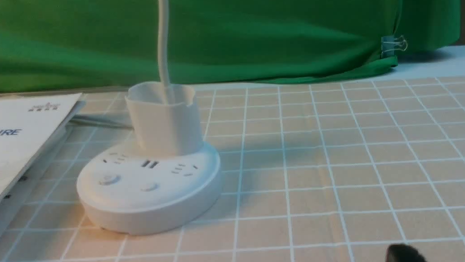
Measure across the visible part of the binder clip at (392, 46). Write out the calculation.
Real size ≈ 4.1 cm
Edges: (381, 47), (407, 45)
Size in the image = √((407 - 381)² + (47 - 45)²) = 26 px
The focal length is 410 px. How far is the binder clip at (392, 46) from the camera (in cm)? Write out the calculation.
Distance = focal length × real size / size in the image = 410 × 4.1 / 26 = 64.7 cm
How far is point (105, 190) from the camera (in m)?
0.361
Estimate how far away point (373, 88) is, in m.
0.600
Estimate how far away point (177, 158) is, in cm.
40.1
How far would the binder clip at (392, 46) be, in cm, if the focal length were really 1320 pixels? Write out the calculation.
Distance = focal length × real size / size in the image = 1320 × 4.1 / 26 = 208.2 cm
